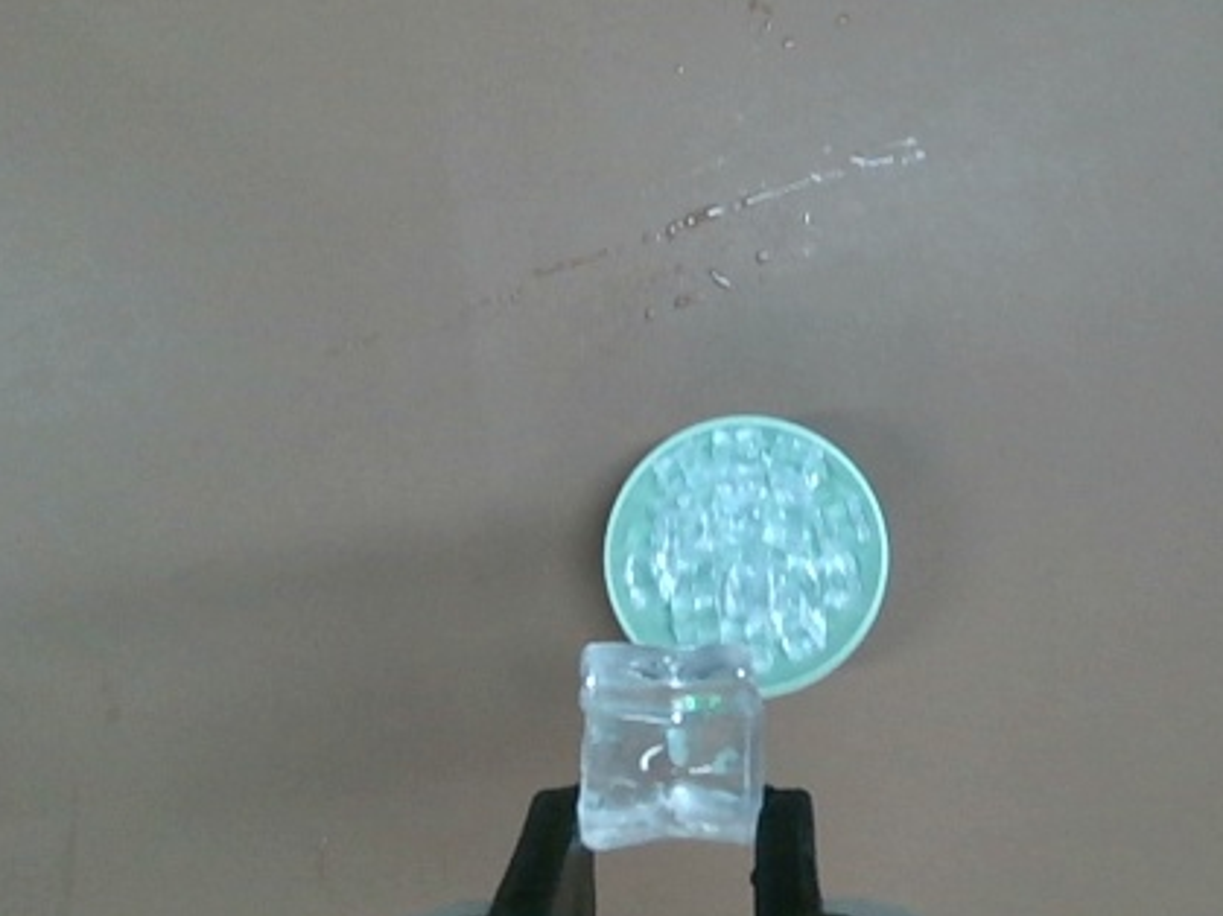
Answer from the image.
The real-world width of the ice near (x=669, y=713) is close to 27 mm.
The ice near (x=669, y=713) has a depth from the camera of 175 mm.
